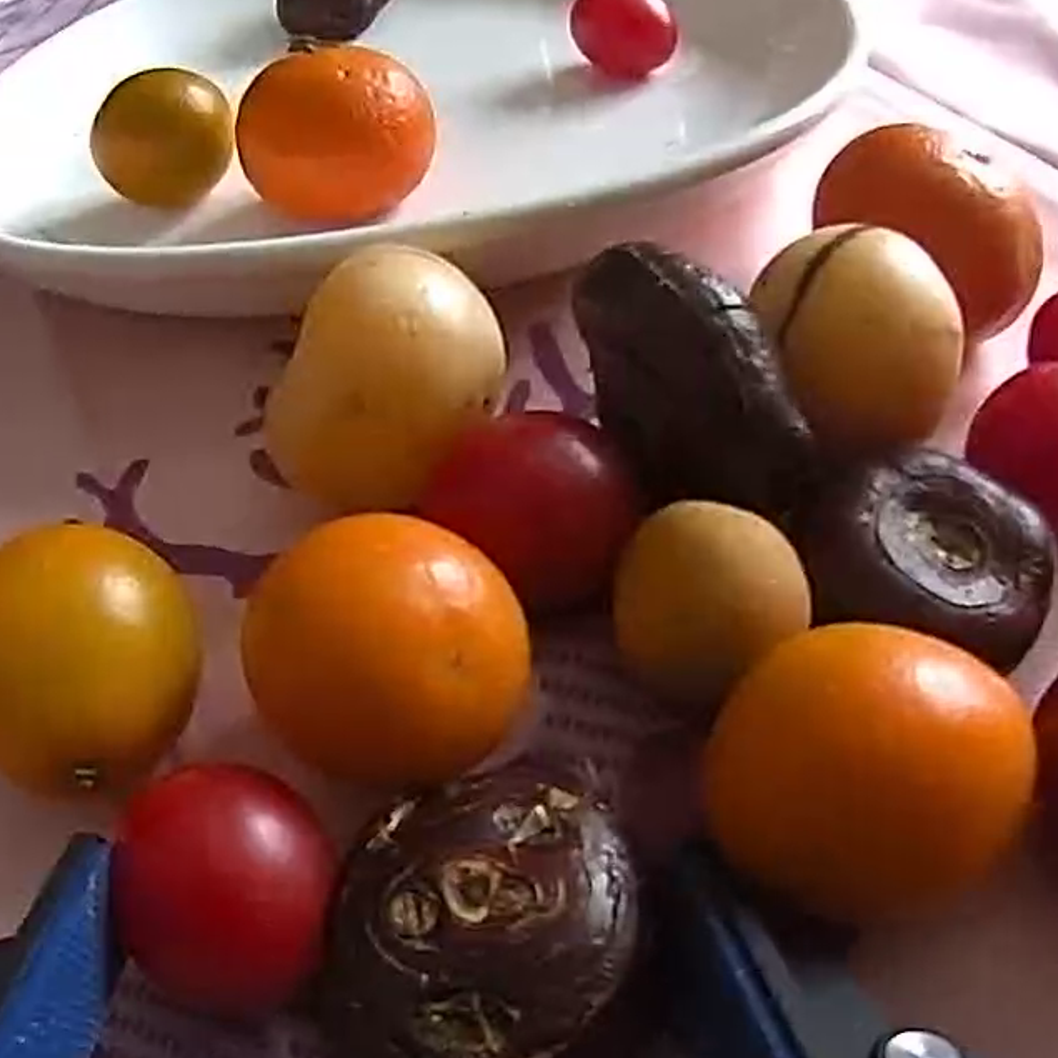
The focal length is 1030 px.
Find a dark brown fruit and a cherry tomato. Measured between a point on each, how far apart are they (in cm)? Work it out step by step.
Dark brown fruit: at (917, 538), depth ≈ 12.8 cm
Cherry tomato: at (222, 870), depth ≈ 10.9 cm
Difference across the image ≈ 9.9 cm
Depth difference = 12.8 − 10.9 = 1.9 cm
Total distance = √(difference across the image² + depth difference²) = √(9.9² + 1.9²) = 10.1 cm
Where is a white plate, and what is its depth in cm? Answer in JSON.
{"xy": [547, 147], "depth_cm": 23.6}
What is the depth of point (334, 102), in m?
0.200
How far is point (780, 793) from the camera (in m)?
0.099
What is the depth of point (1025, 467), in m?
0.136
